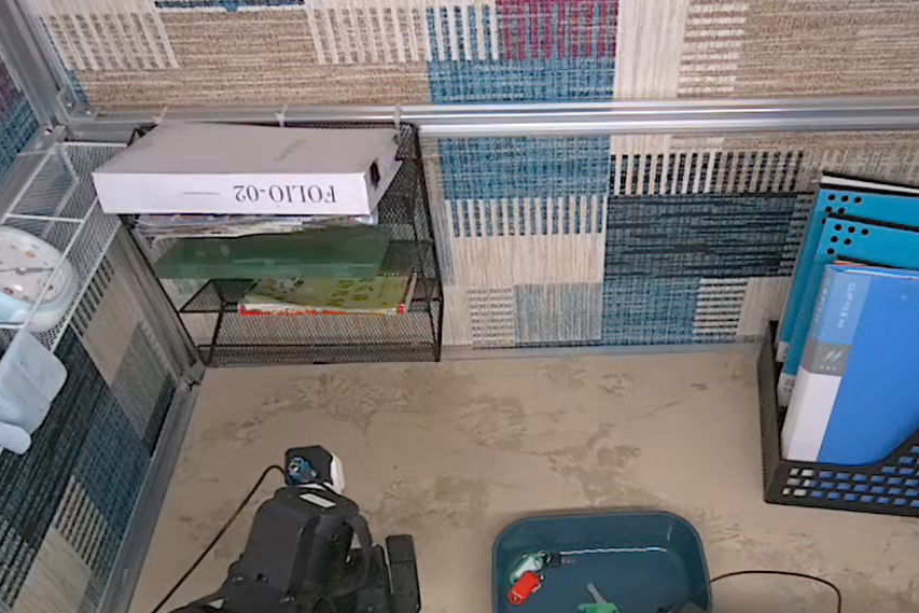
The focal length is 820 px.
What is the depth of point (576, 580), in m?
0.99
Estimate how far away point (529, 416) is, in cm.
115.8
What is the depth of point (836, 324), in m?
0.90
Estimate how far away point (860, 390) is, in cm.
93.6
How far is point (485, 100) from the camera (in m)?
0.96
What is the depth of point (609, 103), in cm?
96.7
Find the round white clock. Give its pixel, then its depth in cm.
(11, 274), 76.3 cm
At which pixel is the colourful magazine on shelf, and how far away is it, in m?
(336, 293), 1.022 m
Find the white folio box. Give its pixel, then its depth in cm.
(276, 166), 83.0 cm
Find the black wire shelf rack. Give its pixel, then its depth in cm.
(247, 289), 102.0 cm
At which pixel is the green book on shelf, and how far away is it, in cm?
(349, 250), 104.6 cm
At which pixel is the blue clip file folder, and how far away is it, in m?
(892, 350), 0.891 m
